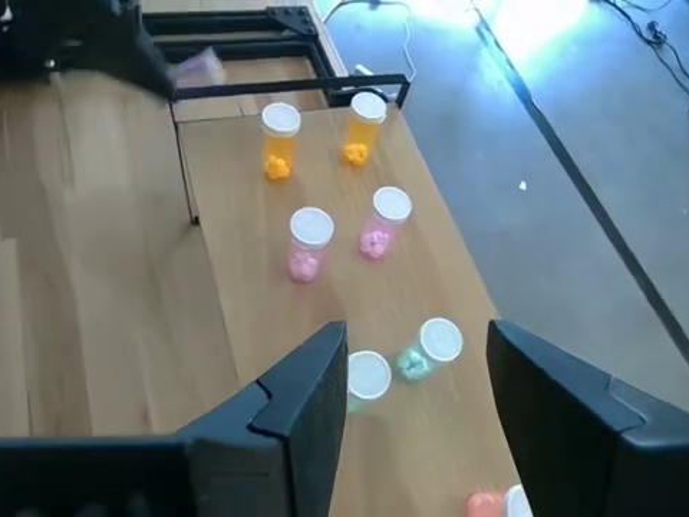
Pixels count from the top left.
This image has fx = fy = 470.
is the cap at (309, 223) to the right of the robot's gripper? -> No
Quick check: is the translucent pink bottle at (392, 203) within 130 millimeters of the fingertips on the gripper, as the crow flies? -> No
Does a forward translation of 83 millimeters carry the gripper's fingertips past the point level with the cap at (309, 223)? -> No
